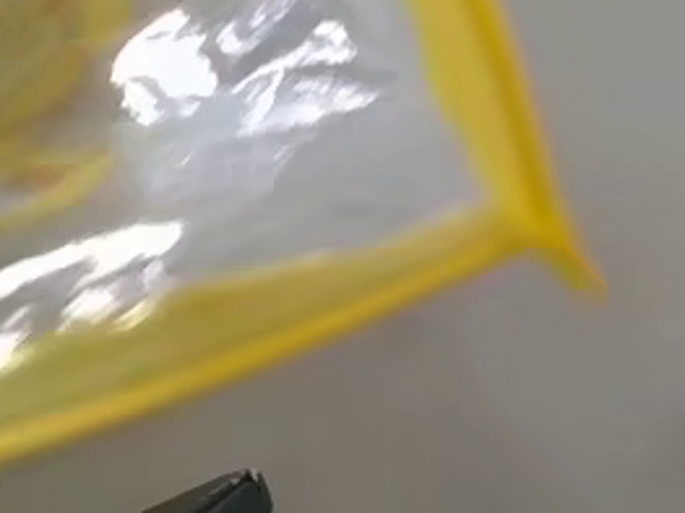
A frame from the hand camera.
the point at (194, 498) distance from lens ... 0.087 m.
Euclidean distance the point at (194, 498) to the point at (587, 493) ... 0.044 m.
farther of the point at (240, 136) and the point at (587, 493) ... The point at (240, 136).
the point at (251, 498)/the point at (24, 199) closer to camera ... The point at (251, 498).
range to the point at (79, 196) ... 0.126 m.
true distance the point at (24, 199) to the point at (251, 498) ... 0.050 m.
